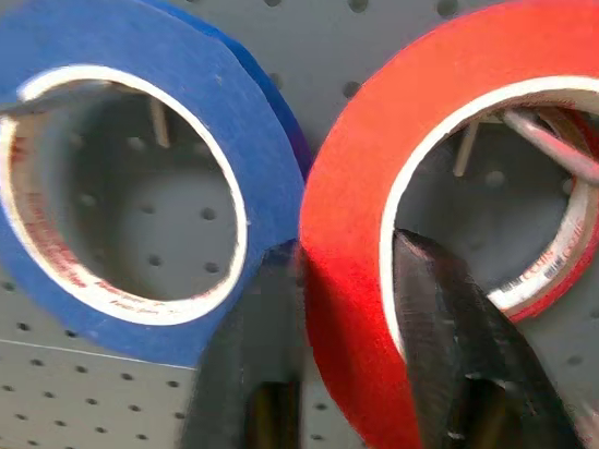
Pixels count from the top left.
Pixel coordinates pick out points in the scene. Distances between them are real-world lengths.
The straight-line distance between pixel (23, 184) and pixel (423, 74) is 121 millimeters.
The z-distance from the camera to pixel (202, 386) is 61 millimeters.
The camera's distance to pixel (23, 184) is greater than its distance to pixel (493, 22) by 47 millimeters.
